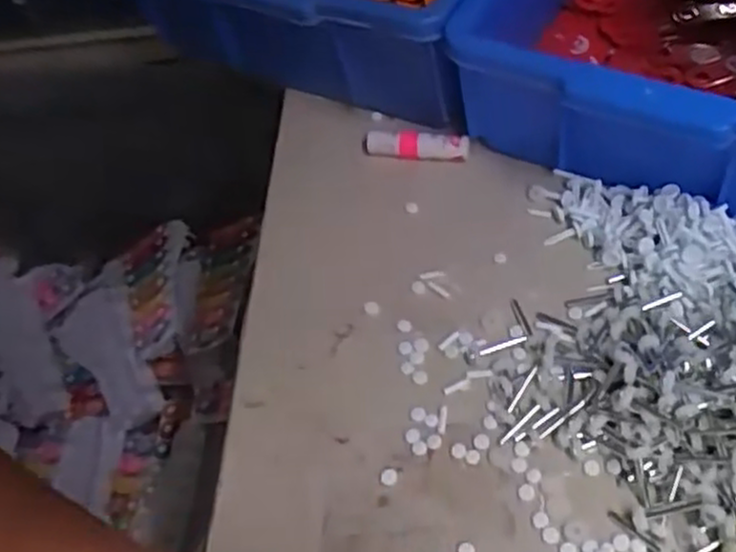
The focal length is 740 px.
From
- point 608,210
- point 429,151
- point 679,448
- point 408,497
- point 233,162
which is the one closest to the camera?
point 679,448

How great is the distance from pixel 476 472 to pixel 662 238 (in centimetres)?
16.5

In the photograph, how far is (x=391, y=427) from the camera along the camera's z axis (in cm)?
38.8

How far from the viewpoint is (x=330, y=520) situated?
371 millimetres

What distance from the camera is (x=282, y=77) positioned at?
1.752 ft

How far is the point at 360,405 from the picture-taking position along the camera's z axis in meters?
0.40

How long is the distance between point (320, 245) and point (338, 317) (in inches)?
2.19

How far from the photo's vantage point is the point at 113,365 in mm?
1215

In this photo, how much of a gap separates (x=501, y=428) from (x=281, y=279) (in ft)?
0.52

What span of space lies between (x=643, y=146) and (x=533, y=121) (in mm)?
71

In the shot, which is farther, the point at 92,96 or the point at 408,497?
the point at 92,96

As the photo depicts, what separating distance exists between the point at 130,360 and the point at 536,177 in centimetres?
88.0

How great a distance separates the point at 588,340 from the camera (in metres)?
0.38

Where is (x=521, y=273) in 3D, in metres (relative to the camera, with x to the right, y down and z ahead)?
(0.092, -0.001, 0.425)

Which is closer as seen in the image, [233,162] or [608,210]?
[608,210]

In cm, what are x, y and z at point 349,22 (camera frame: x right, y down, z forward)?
(-0.8, -14.9, 43.7)

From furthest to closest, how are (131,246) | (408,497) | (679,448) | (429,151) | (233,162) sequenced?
1. (131,246)
2. (233,162)
3. (429,151)
4. (408,497)
5. (679,448)

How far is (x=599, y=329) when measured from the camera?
383 mm

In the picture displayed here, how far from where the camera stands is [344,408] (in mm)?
399

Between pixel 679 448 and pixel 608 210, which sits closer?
pixel 679 448

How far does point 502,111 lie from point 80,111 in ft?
3.08

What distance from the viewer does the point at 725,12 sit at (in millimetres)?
494

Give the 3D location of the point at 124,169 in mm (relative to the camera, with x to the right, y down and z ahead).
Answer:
(-359, -170, 1255)
